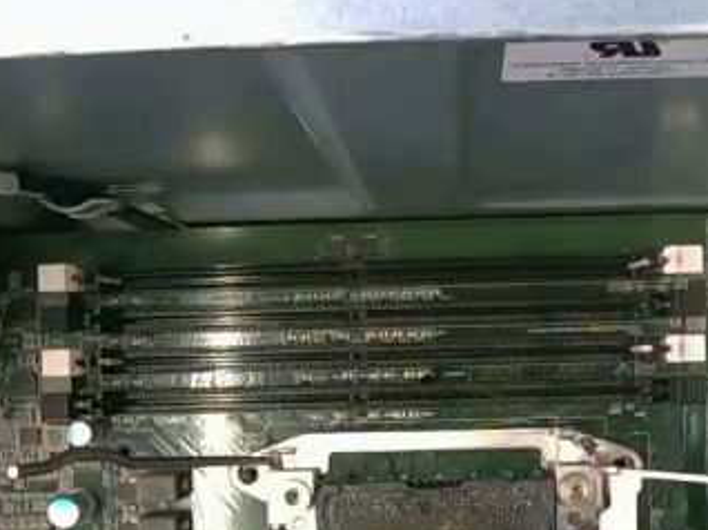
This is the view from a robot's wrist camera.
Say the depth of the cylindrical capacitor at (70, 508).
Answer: approx. 0.217 m
